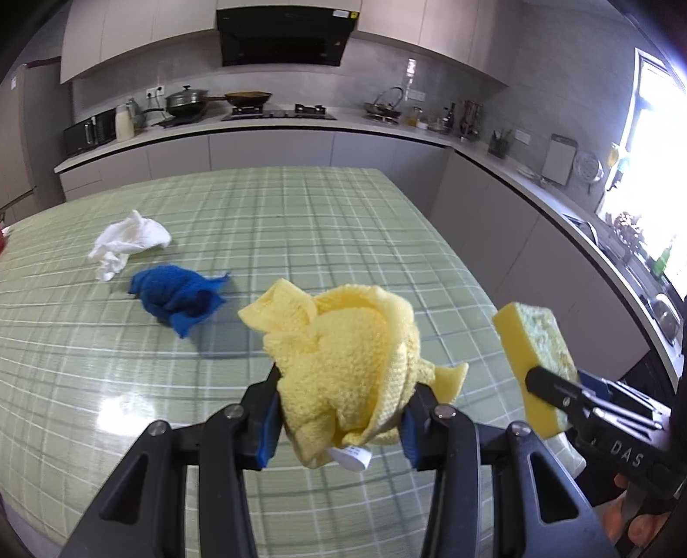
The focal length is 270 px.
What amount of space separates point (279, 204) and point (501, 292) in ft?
4.669

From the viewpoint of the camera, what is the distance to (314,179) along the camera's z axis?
19.74 inches

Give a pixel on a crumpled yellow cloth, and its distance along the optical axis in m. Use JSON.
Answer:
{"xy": [350, 354], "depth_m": 0.090}

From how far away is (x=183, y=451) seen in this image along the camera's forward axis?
5.7cm

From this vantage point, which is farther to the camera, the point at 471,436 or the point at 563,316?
the point at 563,316

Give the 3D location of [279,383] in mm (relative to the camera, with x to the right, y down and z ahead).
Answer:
(-24, 39, 93)

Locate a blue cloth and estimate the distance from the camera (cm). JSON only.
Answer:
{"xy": [178, 297], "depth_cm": 20.2}

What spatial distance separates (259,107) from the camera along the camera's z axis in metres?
1.462

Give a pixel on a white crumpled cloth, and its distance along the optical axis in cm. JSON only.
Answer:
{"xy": [128, 241], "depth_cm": 24.2}

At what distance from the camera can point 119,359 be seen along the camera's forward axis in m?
0.174

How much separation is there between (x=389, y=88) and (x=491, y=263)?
151.0 centimetres

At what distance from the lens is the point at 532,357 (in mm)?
135

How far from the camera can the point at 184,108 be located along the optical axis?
1247 millimetres

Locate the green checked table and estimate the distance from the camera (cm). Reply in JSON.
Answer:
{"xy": [302, 223], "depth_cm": 37.1}

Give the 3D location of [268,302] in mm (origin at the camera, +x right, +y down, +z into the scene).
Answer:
(-41, 12, 139)

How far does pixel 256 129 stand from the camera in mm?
1323

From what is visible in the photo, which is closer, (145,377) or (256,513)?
(256,513)

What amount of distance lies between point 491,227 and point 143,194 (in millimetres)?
1637

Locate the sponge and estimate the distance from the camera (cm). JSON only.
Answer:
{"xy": [534, 349], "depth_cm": 13.6}

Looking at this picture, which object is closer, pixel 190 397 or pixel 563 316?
pixel 190 397

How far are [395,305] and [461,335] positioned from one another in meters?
0.194

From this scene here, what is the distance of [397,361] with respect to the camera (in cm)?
8.7
